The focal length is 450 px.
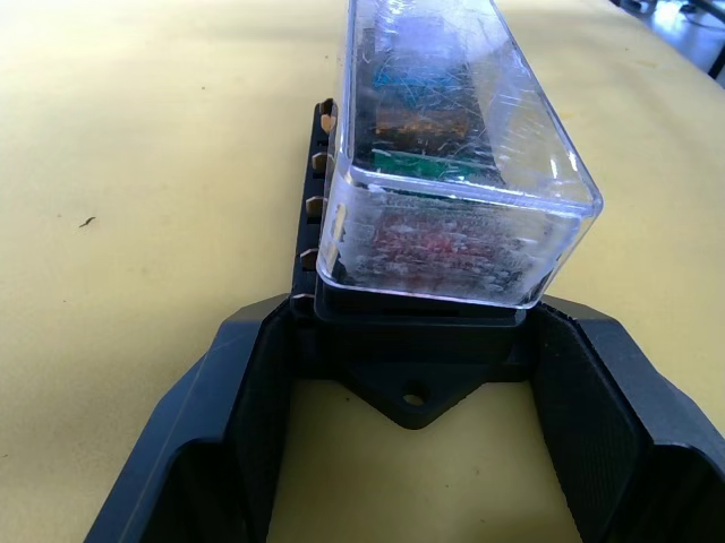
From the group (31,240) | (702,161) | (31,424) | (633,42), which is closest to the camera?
(31,424)

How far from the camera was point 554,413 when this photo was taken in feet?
0.249

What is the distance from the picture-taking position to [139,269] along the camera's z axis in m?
0.109

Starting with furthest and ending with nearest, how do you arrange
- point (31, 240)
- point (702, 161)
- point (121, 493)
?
point (702, 161) → point (31, 240) → point (121, 493)

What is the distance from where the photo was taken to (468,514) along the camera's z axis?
78mm

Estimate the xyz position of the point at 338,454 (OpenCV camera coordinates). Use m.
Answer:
(-0.004, 0.035, 0.085)

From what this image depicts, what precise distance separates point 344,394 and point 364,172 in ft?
0.161

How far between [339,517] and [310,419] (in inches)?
0.75

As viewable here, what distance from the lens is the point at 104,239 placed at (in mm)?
116

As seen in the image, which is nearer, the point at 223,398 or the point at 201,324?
the point at 223,398

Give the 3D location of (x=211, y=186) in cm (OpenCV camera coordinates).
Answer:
(-4.4, -2.5, 13.2)

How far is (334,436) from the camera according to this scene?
0.088 metres

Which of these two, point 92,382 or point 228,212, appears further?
point 228,212

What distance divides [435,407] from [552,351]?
23mm

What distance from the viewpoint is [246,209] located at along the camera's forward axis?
0.410 ft

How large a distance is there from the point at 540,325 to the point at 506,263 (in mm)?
20

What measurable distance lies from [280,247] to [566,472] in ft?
0.262

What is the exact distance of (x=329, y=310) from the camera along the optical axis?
79 mm

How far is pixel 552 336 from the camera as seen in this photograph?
3.16 inches

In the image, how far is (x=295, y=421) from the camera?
89mm

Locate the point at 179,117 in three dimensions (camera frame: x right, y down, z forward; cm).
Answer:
(-6.5, -5.5, 15.8)

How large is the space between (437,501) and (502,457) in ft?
0.052

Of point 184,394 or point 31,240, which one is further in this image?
point 31,240
